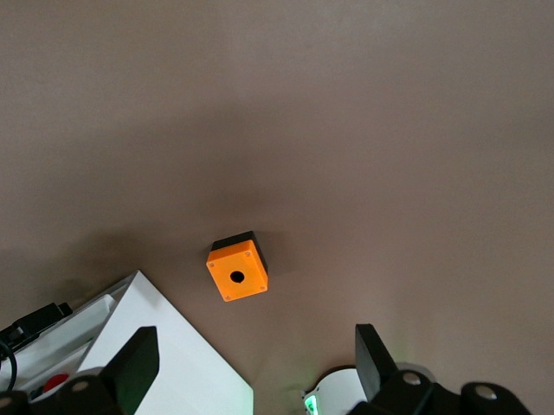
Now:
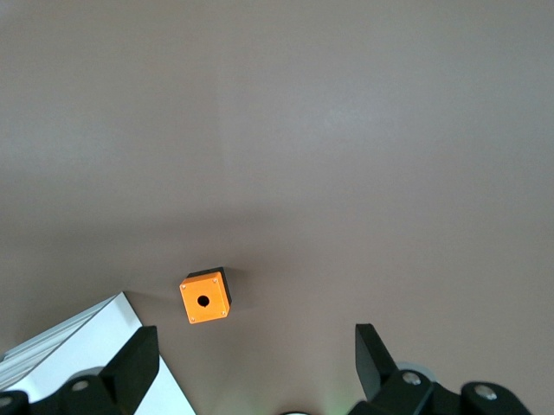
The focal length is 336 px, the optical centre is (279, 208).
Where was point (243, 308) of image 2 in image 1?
[282, 272]
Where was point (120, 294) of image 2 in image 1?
[138, 273]
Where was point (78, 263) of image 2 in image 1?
[79, 244]
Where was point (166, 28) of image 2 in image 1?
out of view
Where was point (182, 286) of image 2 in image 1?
[209, 263]
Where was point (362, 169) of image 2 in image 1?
[426, 89]
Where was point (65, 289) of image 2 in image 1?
[73, 273]
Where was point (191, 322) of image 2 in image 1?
[226, 300]
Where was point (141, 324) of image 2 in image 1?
[168, 300]
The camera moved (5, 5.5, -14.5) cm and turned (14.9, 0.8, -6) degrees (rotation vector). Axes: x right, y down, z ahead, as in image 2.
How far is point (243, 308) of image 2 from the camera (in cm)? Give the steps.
Same point in image 1: (282, 272)
Lens distortion: small
Without the rotation = (282, 272) rotated by (-14.9, -0.8, 6) degrees = (265, 369)
Shift in y = 369 − 308 = 61 px
Pixels from centre = 369 − 208 = 161 px
Depth = (focal length × move down − pixels from centre × move ahead) / shift = (336 × 5.5 − 161 × (-14.5)) / 61 = (1848 − (-2334.5)) / 61 = 4182.5 / 61 = 68.6 cm
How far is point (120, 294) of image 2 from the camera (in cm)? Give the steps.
Same point in image 1: (138, 273)
Lens distortion: small
Without the rotation = (138, 273) rotated by (-14.9, -0.8, 6) degrees = (109, 354)
Shift in y = 354 − 294 = 60 px
Pixels from centre = 354 − 208 = 146 px
Depth = (focal length × move down − pixels from centre × move ahead) / shift = (336 × 5.5 − 146 × (-14.5)) / 60 = (1848 − (-2117)) / 60 = 3965 / 60 = 66.1 cm
